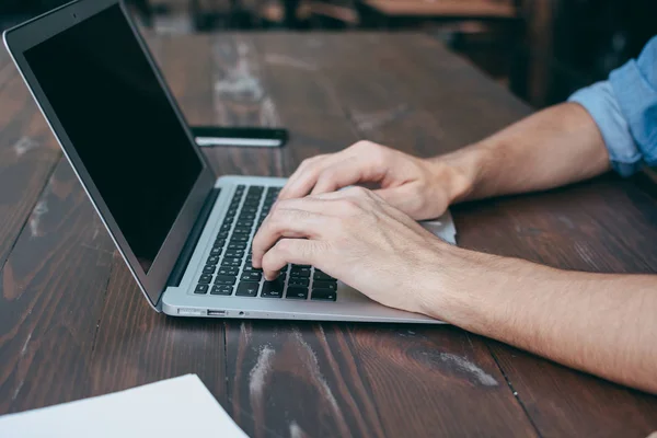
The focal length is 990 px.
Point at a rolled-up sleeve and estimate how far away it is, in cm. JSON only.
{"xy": [626, 111], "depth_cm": 106.7}
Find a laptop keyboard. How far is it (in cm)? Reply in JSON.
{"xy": [239, 261], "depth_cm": 86.8}
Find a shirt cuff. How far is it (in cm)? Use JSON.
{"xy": [611, 126], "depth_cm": 107.9}
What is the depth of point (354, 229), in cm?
83.5
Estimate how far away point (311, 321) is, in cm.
81.9
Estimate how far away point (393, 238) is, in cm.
84.6
